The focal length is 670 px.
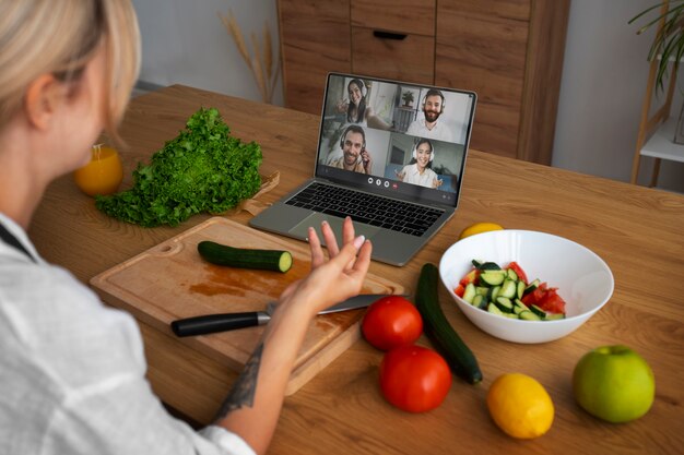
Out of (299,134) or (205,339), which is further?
(299,134)

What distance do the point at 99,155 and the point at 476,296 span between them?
3.26ft

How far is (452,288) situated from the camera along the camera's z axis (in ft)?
3.87

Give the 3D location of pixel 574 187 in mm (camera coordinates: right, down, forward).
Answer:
(553, -96, 1598)

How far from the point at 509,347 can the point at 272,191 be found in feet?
2.52

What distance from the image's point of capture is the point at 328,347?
1073 millimetres

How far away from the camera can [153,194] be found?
150 centimetres

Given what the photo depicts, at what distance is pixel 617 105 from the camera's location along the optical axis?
3271 mm

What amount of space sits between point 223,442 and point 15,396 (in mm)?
273

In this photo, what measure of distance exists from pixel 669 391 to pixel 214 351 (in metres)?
0.70

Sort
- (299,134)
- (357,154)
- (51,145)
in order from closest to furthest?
(51,145)
(357,154)
(299,134)

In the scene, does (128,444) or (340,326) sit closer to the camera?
(128,444)

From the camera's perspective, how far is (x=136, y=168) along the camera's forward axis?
1772 mm

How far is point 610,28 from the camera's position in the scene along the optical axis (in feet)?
10.3

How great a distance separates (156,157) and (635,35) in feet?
8.09

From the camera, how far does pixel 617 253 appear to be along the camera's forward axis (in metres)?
1.32

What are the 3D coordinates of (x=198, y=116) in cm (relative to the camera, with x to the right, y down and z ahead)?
(-34, -26, 157)

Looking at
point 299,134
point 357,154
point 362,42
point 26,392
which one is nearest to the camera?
point 26,392

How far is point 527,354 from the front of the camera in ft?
3.51

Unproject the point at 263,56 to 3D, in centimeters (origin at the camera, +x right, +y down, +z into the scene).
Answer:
(-51, -113, 442)

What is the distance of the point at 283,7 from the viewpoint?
3.65 m

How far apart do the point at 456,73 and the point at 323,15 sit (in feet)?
2.59

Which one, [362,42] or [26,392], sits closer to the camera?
[26,392]
